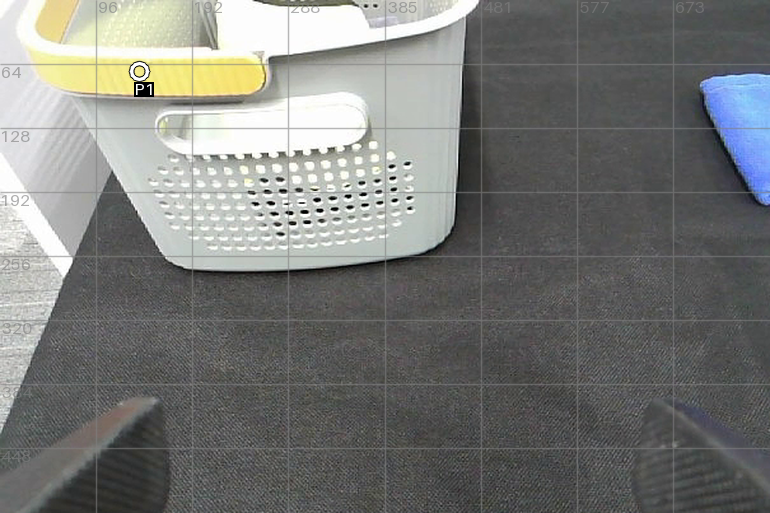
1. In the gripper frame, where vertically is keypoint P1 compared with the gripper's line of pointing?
5.6 cm up
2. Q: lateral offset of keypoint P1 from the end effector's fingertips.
13.4 cm to the left
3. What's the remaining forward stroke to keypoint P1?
24.4 cm
